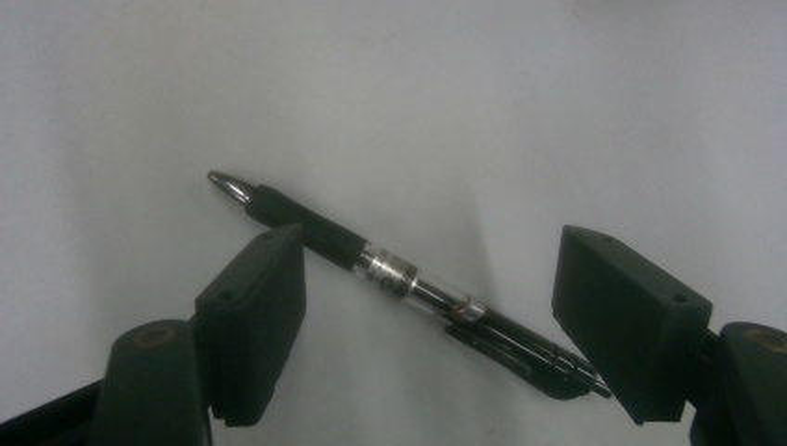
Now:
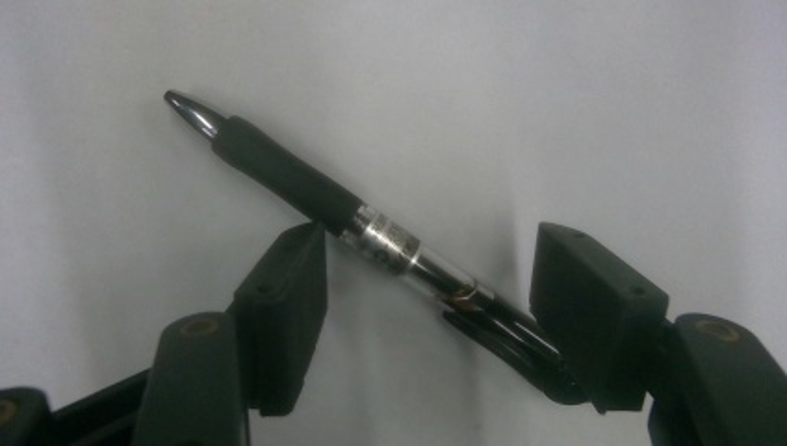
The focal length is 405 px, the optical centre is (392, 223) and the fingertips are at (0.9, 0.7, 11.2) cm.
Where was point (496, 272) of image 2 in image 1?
[485, 288]
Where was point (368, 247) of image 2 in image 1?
[375, 277]
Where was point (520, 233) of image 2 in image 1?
[503, 253]
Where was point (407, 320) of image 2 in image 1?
[414, 338]
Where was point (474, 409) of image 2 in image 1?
[473, 410]
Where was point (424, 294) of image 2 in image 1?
[426, 312]
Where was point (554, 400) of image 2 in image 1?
[554, 398]
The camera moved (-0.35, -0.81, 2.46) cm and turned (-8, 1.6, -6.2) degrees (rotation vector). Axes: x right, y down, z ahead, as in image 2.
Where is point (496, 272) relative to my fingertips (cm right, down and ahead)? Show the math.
Match in image 1: (485, 288)
Lens distortion: small
Without the rotation = (485, 288) rotated by (8, -1.6, 6.2) degrees = (468, 240)
Parallax in y = 240 − 272 = -32 px
Pixels from centre = 240 − 223 = 17 px
Depth = (focal length × move down − pixels from centre × move ahead) ÷ parallax = (405 × (-0.81) − 17 × 2.46) ÷ (-32) = (-328.05 − 41.82) ÷ (-32) = -369.87 ÷ (-32) = 11.6 cm
Right of the camera = (x − centre x) × depth ÷ focal length = (496 − 392) × 11.6 ÷ 405 = 3.0 cm
Down from the camera = (y − centre y) × depth ÷ focal length = (272 − 223) × 11.6 ÷ 405 = 1.4 cm
Offset = (right, down, depth) − fingertips = (3.0, 1.4, 11.6) − (0.9, 0.7, 11.2) = (2.1, 0.7, 0.4) cm
Between the fingers? maybe
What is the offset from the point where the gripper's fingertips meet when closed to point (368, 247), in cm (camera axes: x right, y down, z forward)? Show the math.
Match in image 1: (375, 277)
Lens distortion: small
Without the rotation = (375, 277) rotated by (8, -1.6, 6.2) degrees = (361, 218)
Parallax in y = 218 − 247 = -29 px
Pixels from centre = 218 − 223 = -5 px
Depth = (focal length × move down − pixels from centre × move ahead) ÷ parallax = (405 × (-0.81) − (-5) × 2.46) ÷ (-29) = (-328.05 − (-12.3)) ÷ (-29) = -315.75 ÷ (-29) = 10.9 cm
Right of the camera = (x − centre x) × depth ÷ focal length = (368 − 392) × 10.9 ÷ 405 = -0.6 cm
Down from the camera = (y − centre y) × depth ÷ focal length = (247 − 223) × 10.9 ÷ 405 = 0.6 cm
Offset = (right, down, depth) − fingertips = (-0.6, 0.6, 10.9) − (0.9, 0.7, 11.2) = (-1.5, -0.1, -0.3) cm
Between the fingers? yes
